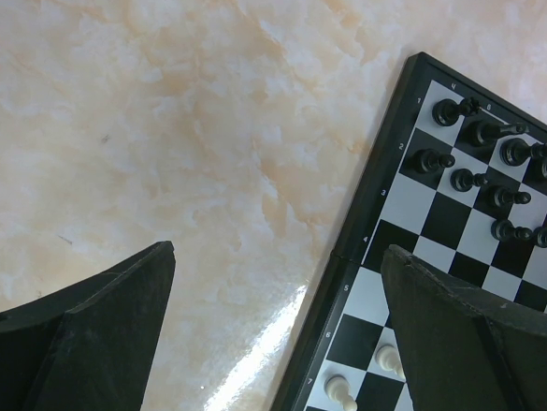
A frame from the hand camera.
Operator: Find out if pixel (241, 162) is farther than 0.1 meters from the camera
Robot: yes
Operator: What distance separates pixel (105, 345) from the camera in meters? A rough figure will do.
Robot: The camera is 0.09 meters from pixel (105, 345).
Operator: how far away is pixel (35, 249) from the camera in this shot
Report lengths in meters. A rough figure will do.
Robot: About 0.20 meters from the camera.
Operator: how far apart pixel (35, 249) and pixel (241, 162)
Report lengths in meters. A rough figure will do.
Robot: 0.13 meters or so.
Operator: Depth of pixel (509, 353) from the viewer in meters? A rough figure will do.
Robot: That's 0.07 meters.
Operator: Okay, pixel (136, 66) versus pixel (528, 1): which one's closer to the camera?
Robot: Pixel (136, 66) is in front.
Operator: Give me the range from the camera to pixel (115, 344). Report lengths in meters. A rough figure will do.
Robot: The depth is 0.10 meters.
